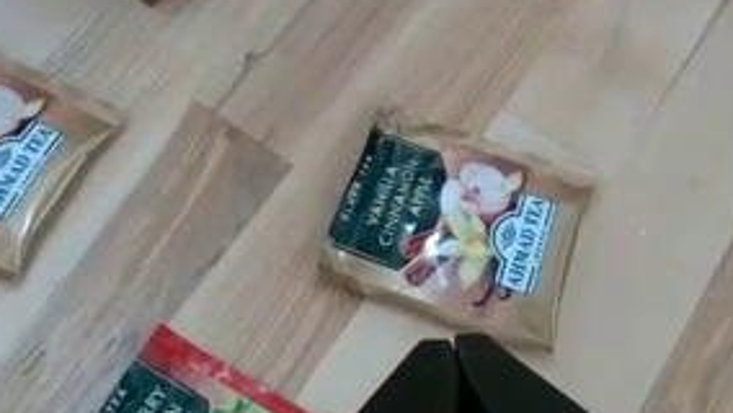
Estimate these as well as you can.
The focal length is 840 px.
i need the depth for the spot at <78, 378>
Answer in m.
0.240
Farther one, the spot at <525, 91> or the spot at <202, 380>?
spot at <525, 91>
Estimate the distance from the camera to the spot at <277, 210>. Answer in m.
0.265
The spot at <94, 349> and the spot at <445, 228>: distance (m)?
0.111
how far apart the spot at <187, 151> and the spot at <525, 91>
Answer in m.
0.116
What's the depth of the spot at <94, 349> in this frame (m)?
0.244
